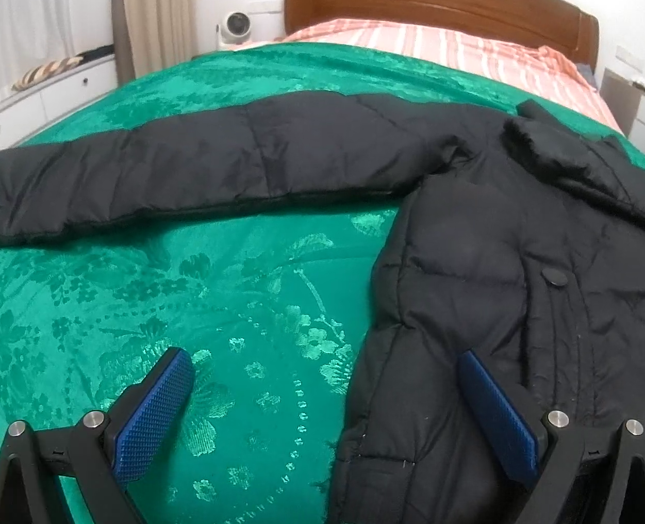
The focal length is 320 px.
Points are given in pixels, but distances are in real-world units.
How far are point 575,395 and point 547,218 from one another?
123mm

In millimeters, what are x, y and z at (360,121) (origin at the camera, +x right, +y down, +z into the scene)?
(27, -99, 207)

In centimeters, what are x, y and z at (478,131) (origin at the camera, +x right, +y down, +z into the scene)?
(15.1, -12.7, 26.2)

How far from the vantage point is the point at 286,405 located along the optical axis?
10.1cm

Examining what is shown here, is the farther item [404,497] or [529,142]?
[529,142]

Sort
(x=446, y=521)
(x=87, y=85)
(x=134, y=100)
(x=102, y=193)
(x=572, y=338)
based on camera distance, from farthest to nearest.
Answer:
(x=87, y=85) > (x=134, y=100) > (x=102, y=193) > (x=572, y=338) > (x=446, y=521)

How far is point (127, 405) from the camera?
0.218ft

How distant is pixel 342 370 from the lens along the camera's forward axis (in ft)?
0.37

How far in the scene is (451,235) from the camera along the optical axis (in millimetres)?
140

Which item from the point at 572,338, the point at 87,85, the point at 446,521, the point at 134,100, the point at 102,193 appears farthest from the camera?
the point at 87,85

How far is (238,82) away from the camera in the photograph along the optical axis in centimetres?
41.8

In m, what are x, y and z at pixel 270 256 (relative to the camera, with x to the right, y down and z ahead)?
(-0.025, -0.003, 0.150)

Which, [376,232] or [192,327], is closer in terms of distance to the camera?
[192,327]

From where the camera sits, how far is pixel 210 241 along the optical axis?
0.16 meters

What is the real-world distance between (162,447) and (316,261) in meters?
0.10

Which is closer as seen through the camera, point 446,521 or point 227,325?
point 446,521

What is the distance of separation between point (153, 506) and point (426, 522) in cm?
8.4

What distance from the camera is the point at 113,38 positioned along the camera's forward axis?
1226 millimetres

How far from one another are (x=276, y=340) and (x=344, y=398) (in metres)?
0.04

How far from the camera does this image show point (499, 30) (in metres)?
1.09

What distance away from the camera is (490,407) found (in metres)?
0.07

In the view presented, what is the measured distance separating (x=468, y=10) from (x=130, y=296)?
5.940 ft

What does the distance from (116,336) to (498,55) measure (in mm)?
1579
